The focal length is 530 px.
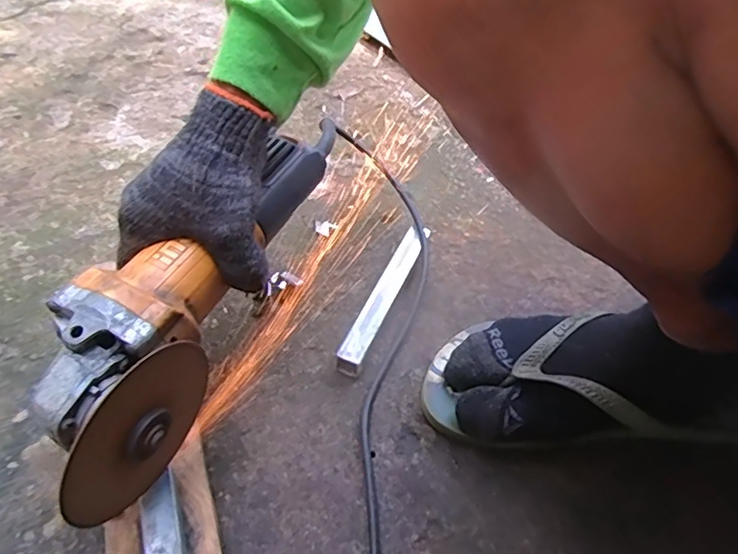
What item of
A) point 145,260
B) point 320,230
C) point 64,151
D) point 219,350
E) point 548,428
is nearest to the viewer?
point 145,260

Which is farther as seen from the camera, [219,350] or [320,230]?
[320,230]

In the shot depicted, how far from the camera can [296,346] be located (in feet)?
1.400

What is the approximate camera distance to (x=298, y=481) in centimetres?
35.9

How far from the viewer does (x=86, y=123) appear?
0.613 metres

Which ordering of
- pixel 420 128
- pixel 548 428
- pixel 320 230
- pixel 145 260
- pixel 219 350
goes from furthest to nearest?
pixel 420 128 → pixel 320 230 → pixel 219 350 → pixel 548 428 → pixel 145 260

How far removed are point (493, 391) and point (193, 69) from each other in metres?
0.587

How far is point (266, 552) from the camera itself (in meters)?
0.329

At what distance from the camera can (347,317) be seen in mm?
456

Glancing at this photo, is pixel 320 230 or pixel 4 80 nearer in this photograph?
pixel 320 230

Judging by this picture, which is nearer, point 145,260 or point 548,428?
point 145,260

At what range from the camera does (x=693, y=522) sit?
1.172ft

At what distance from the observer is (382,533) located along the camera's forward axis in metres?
0.339

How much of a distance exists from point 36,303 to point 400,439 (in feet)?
1.051

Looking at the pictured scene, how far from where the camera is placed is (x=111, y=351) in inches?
11.19

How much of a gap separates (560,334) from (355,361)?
0.156 metres

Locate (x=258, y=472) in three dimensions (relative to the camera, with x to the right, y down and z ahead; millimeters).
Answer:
(-75, 133, 361)

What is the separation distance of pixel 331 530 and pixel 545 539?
140 millimetres

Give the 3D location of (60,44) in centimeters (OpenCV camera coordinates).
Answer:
(-42.5, -32.1, 73.0)

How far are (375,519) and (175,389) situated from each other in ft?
0.502

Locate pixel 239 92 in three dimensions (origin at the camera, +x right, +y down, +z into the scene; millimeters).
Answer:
(-78, -110, 317)

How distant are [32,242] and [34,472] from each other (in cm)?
22.7

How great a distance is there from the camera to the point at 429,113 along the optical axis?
671 millimetres
